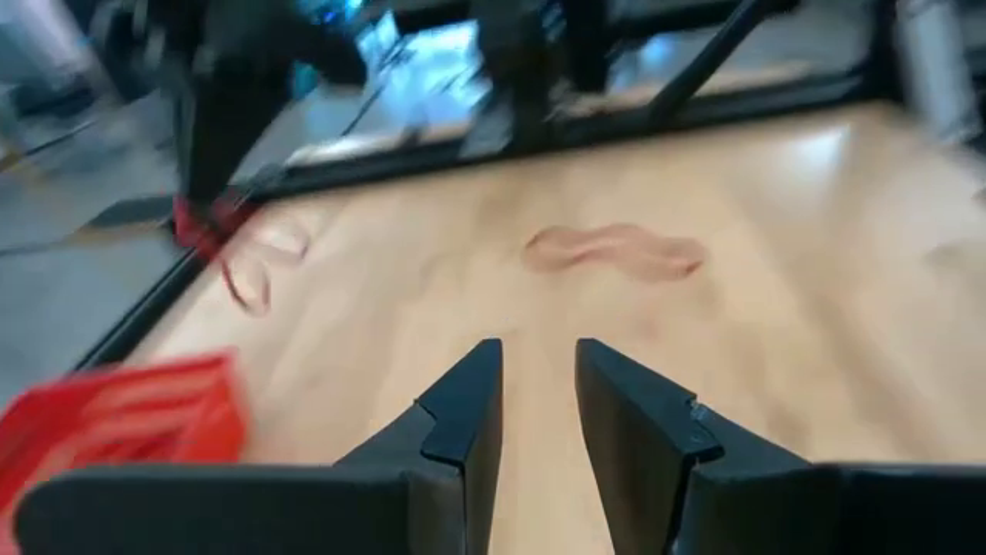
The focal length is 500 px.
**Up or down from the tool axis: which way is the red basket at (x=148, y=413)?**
down

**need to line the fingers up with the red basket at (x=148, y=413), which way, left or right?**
left

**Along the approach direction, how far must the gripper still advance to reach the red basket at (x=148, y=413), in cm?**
approx. 18.5cm

